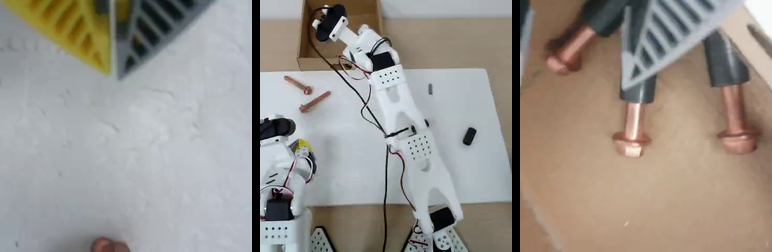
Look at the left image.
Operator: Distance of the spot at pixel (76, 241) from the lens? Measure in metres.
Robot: Maybe 0.145 m.
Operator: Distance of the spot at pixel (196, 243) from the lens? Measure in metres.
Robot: Maybe 0.155 m.
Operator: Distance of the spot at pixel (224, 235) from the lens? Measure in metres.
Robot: Maybe 0.159 m.
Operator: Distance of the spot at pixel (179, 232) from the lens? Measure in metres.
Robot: Maybe 0.156 m.
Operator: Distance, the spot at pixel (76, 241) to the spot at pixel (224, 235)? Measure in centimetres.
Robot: It comes to 9.3 cm.
